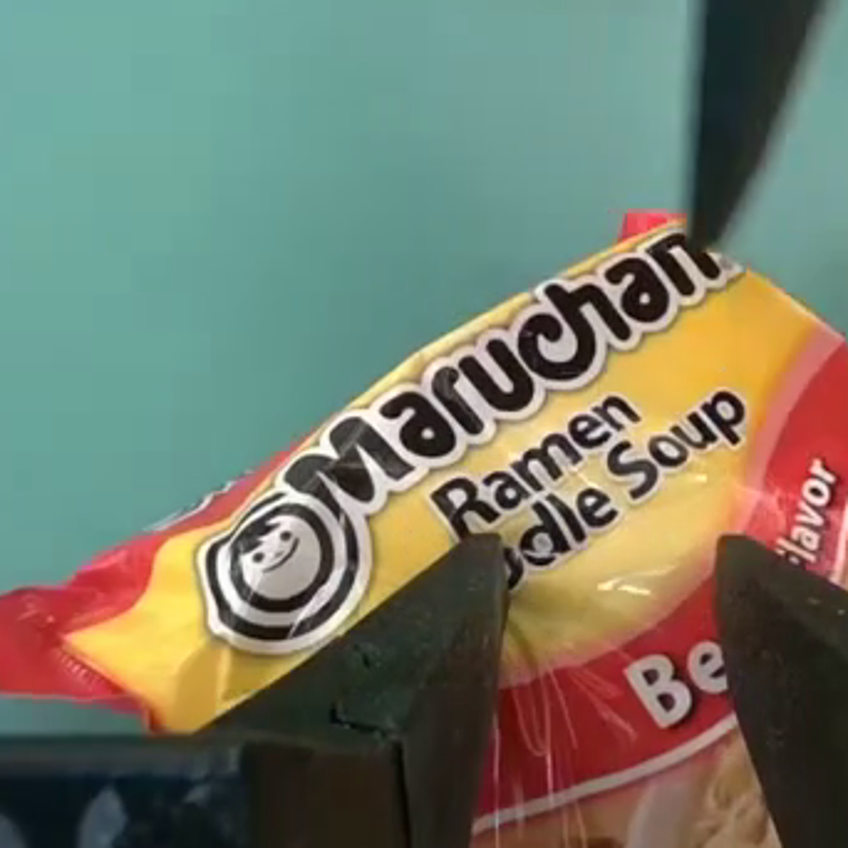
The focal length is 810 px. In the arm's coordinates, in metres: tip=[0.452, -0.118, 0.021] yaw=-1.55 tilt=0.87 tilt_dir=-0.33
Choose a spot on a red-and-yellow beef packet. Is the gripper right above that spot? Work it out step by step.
Red-and-yellow beef packet: pixel (529, 534)
Spot straight below the gripper: (608, 571)
Error right in the picture: about -0.012 m
Error up in the picture: about 0.003 m
Picture right, in the arm's axes = (cos(yaw), sin(yaw)) = (cos(-1.55), sin(-1.55)) = (0.021, -1.000)
Picture up, in the arm's axes = (-sin(yaw), cos(yaw)) = (1.000, 0.021)
Move = error right * picture right + error up * picture up = -0.012 * (0.021, -1.000) + 0.003 * (1.000, 0.021) = (0.003, 0.012) m
Goal = tip + move = (0.452, -0.118) + (0.003, 0.012) = (0.455, -0.106) m
Length of the move = sqrt(0.003^2 + 0.012^2) = 0.012 m
Lined up (within 0.02 m)? 0.012 < 0.02, so yes
